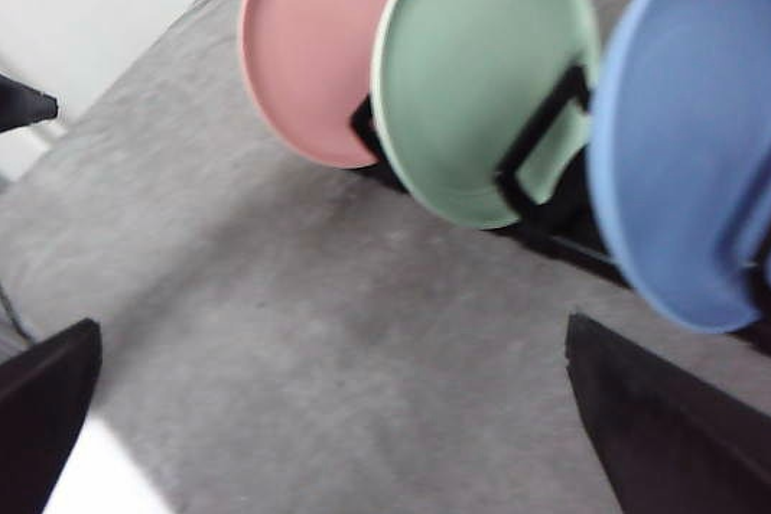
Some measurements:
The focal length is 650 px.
Query: Which way does the blue plate near (686, 150) travel if it's shoved inward, toward the photo's middle, right or left?
Result: left
Query: Suppose you trimmed away the left half of the picture. Would most of the blue plate near (686, 150) remain?
Result: yes
